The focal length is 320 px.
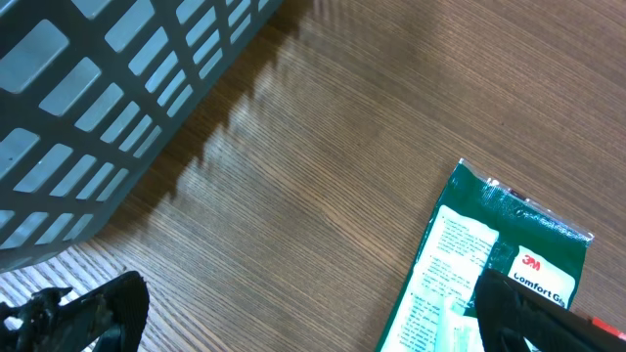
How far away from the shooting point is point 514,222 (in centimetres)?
26.9

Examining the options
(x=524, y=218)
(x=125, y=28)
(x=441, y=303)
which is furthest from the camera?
(x=524, y=218)

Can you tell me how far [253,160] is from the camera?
0.904 ft

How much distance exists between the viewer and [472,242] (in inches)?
10.23

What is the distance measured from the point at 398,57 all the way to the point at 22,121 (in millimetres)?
284

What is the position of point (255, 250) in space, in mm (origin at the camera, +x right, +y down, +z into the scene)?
(-48, 61, 260)

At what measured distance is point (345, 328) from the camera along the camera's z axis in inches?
9.93

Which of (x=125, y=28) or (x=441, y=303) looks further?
(x=441, y=303)

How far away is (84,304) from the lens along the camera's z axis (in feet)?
0.229

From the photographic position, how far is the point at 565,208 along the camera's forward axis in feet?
0.937

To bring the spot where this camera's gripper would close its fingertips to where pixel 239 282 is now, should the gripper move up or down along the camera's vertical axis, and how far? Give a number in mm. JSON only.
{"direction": "down", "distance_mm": 51}

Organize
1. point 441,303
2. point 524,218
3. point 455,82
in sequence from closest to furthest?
point 441,303 < point 524,218 < point 455,82

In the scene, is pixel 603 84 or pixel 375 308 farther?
pixel 603 84

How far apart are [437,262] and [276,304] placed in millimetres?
134

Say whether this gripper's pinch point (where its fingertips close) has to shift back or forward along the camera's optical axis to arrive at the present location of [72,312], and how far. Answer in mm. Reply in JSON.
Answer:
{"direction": "back", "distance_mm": 28}

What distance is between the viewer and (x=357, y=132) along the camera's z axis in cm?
28.7

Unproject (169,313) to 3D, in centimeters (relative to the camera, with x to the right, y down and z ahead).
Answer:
(-11.3, 10.7, 24.6)

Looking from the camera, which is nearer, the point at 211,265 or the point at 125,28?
the point at 125,28

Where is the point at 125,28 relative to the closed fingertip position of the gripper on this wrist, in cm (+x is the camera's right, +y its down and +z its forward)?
(-8.4, -10.0, 4.6)

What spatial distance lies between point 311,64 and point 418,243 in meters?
0.189

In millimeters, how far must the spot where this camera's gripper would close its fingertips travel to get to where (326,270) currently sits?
171

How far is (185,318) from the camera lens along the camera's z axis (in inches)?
9.70

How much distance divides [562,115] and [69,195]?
406 millimetres

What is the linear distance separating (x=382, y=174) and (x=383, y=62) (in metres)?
0.111

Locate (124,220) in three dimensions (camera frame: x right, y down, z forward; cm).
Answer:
(-15.5, 3.6, 25.8)

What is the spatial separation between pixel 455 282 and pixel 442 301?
19 millimetres

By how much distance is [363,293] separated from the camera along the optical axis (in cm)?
25.9
